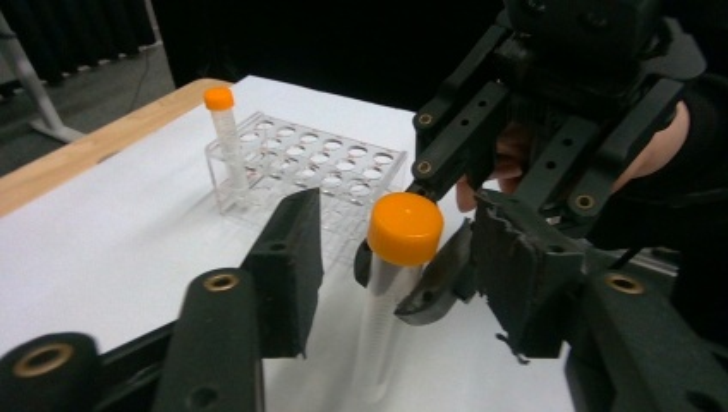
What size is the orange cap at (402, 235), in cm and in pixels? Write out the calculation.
Physical size ~ 2.1 cm
Endpoints: (396, 262), (413, 194)
Size in pixels = sqrt((413 - 396)**2 + (262 - 194)**2) = 70 px
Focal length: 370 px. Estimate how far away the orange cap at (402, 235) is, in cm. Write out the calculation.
Depth = focal length * physical size / size in pixels = 370 * 2.1 / 70 = 11.1 cm
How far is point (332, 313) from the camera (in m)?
0.281
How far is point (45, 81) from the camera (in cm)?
188.0
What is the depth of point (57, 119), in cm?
149.8
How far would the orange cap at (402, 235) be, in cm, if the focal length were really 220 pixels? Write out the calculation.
Depth = focal length * physical size / size in pixels = 220 * 2.1 / 70 = 6.6 cm
